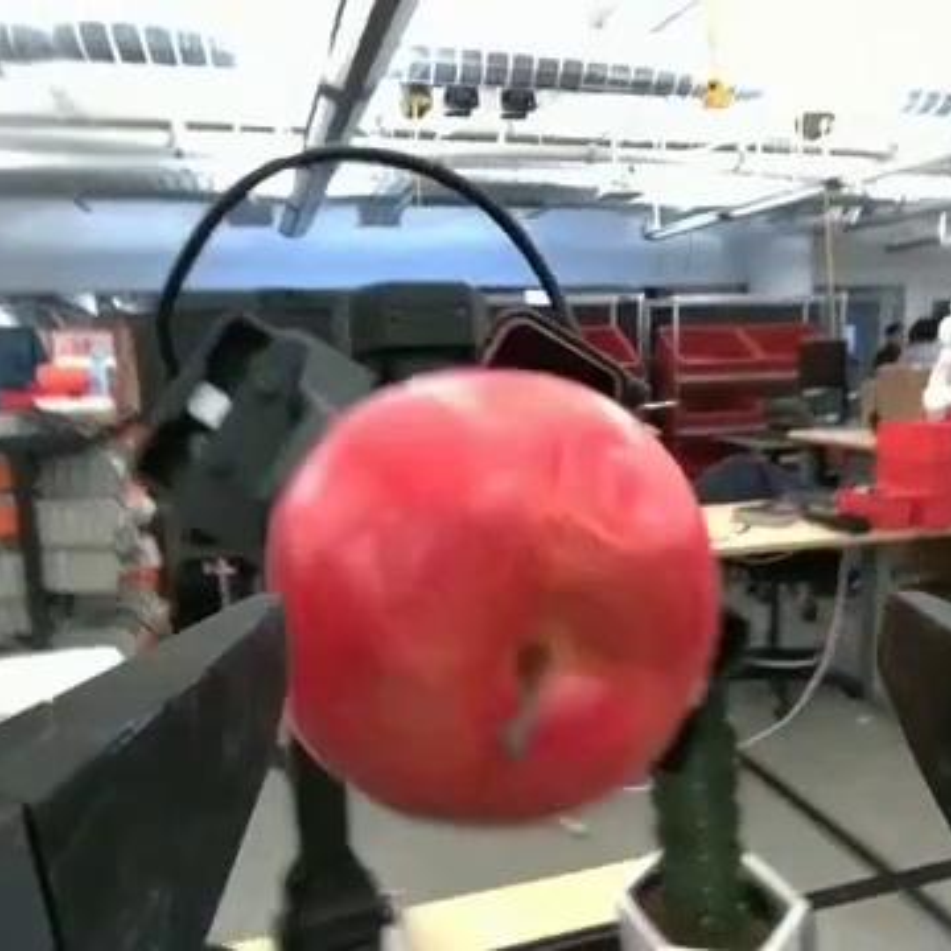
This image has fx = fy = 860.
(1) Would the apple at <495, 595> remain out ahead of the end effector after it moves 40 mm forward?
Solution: no
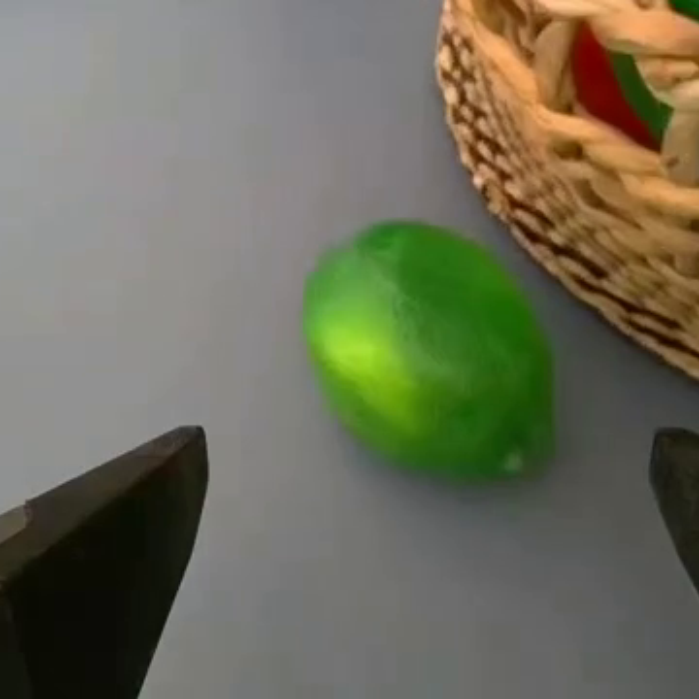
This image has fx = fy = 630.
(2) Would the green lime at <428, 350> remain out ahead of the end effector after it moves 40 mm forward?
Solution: no
